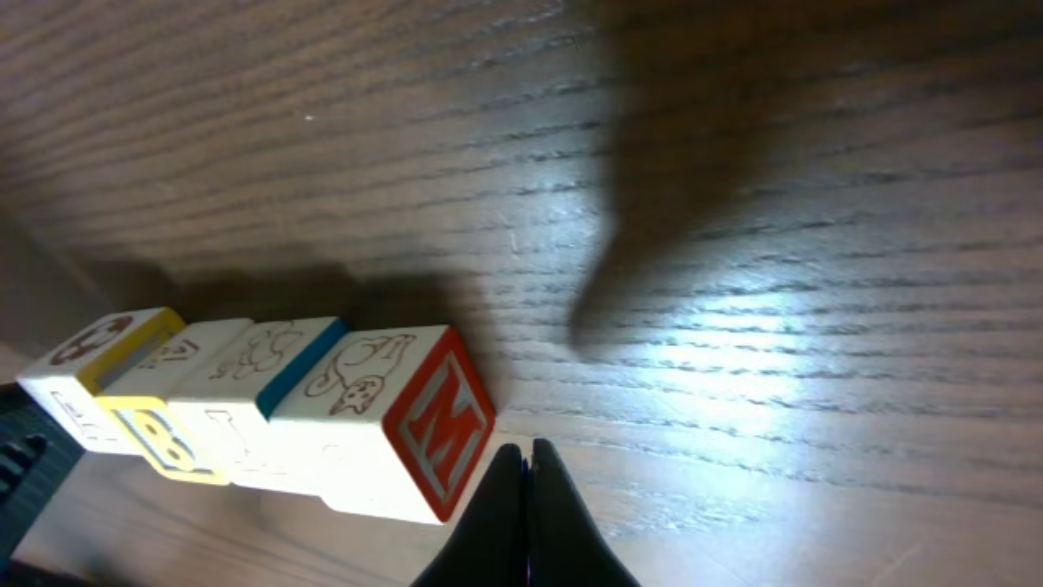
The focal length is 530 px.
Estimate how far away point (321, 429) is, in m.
0.096
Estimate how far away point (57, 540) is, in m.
0.366
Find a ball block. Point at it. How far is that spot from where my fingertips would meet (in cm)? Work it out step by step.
Where the fingertips would meet: pixel (515, 485), depth ≈ 9.5 cm
Ball block: pixel (230, 393), depth ≈ 10.5 cm
Ahead = object depth − fingertip depth = 10.5 − 9.5 = 1.0 cm
Right of the fingertips ≈ -5.7 cm
Down from the fingertips ≈ -1.4 cm
Straight-line distance = √(ahead² + right² + down²) = √(1.0² + (-5.7)² + (-1.4)²) = 6.0 cm
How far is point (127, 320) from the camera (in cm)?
14.0
